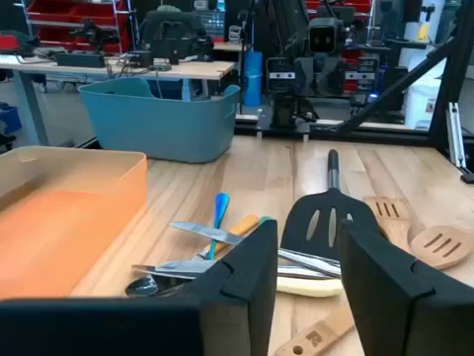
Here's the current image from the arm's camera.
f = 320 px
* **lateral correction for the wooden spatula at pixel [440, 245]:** right
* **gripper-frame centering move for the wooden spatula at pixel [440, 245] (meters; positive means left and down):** (-0.193, 0.159)
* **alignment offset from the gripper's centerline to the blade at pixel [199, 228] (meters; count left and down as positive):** (0.107, 0.129)
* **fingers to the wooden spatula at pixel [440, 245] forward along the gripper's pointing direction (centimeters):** 25.6
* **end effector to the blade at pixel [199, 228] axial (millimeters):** 244
